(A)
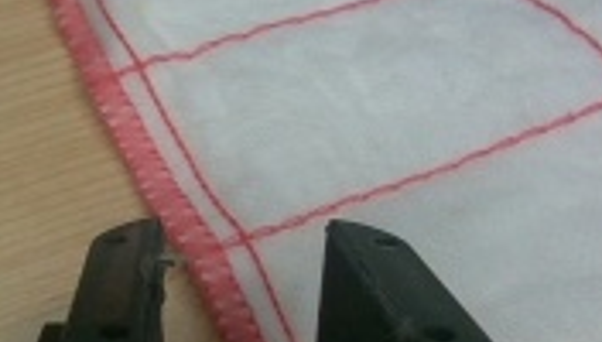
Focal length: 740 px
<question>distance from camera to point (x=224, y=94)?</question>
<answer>6.2 in</answer>
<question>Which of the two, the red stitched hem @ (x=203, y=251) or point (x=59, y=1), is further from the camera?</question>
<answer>point (x=59, y=1)</answer>
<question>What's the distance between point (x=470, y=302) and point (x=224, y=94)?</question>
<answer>2.5 in</answer>
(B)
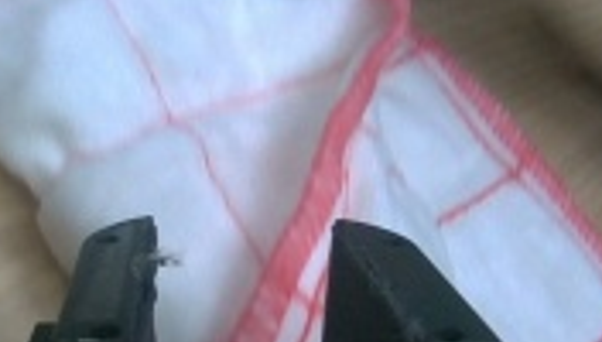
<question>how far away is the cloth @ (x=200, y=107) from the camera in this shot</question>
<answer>6.7 in</answer>
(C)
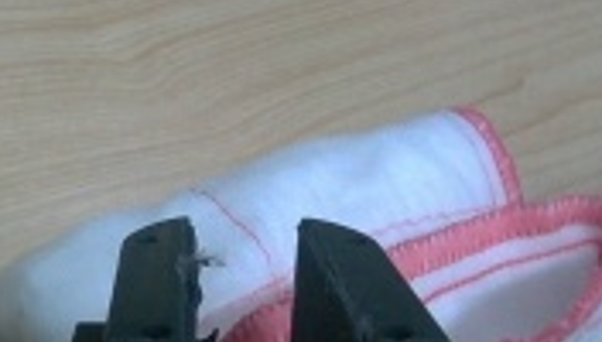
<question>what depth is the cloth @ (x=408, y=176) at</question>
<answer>7.3 in</answer>
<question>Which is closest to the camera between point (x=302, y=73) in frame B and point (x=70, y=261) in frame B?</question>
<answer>point (x=70, y=261) in frame B</answer>
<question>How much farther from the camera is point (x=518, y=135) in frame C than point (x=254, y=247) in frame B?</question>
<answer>4.5 in</answer>
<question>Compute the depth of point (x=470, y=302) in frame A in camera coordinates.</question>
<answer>5.3 in</answer>
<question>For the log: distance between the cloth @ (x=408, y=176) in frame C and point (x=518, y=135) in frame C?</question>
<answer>3.7 in</answer>
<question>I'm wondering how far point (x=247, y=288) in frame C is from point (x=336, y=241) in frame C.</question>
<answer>1.5 in</answer>
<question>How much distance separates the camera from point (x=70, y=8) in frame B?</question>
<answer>6.4 in</answer>
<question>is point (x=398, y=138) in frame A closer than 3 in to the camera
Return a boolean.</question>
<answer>false</answer>
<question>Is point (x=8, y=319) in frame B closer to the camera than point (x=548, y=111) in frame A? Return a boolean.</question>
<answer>true</answer>
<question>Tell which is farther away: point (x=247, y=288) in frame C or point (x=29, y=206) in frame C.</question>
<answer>point (x=29, y=206) in frame C</answer>
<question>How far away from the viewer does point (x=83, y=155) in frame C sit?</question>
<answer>7.2 in</answer>
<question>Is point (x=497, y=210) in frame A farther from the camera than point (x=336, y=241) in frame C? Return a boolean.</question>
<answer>true</answer>
